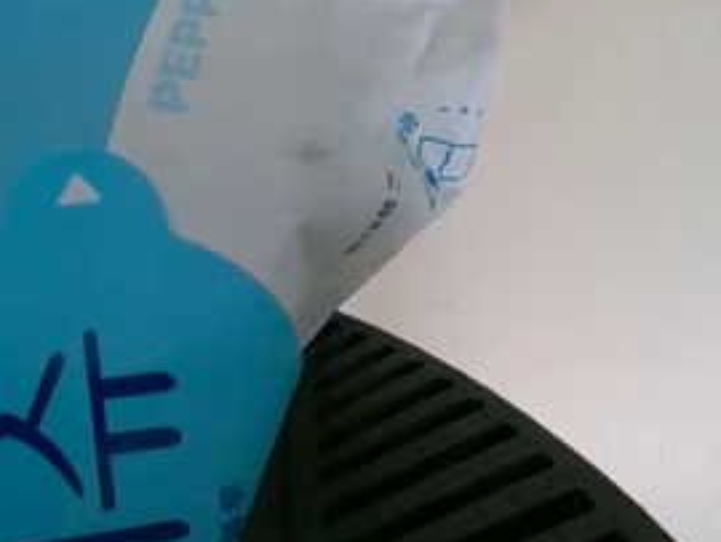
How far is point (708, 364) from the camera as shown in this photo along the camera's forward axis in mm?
231

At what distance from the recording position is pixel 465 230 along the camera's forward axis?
0.18m

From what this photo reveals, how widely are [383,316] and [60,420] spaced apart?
0.11 m

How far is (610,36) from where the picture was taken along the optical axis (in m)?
0.17

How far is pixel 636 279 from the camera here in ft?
0.68

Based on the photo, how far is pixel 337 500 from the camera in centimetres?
9.0

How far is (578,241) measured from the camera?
197mm

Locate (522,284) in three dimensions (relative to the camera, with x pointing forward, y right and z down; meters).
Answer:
(0.197, 0.028, 0.002)

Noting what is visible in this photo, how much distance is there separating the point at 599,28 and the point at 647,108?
2.0cm

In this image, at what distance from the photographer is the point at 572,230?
19.5cm

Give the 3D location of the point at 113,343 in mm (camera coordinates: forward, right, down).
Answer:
(79, -19, 6)

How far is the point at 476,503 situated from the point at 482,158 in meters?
0.10

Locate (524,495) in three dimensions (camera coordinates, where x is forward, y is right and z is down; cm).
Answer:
(9.2, 1.3, 1.9)

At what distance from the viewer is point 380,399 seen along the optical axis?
103mm

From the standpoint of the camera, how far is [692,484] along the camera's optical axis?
252mm
